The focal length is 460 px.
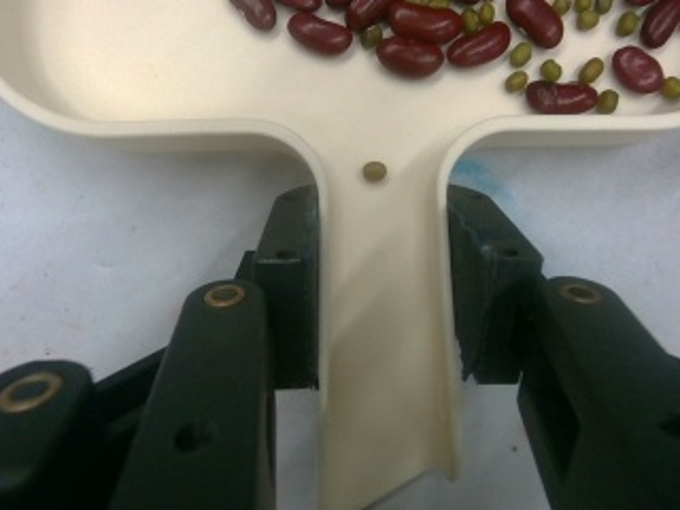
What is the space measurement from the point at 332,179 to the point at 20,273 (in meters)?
0.081

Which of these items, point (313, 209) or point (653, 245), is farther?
point (653, 245)

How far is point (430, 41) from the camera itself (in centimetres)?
10.2

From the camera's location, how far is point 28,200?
11.7 cm

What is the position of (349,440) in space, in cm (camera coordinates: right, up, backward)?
(0.2, -3.7, -9.2)

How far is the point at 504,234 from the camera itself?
0.068 m

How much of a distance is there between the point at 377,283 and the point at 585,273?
0.171 ft

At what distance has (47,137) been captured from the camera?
0.389ft

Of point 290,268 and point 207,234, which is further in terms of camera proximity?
point 207,234

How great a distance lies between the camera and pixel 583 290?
0.059 meters

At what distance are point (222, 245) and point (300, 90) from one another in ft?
0.135

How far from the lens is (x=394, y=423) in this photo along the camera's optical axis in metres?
0.092

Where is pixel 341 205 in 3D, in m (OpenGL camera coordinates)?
(0.000, 0.011, -0.100)

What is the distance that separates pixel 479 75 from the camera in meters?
0.104

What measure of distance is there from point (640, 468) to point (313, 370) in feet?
0.145

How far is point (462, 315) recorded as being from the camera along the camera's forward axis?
7.5 cm

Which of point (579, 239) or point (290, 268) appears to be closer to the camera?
point (290, 268)
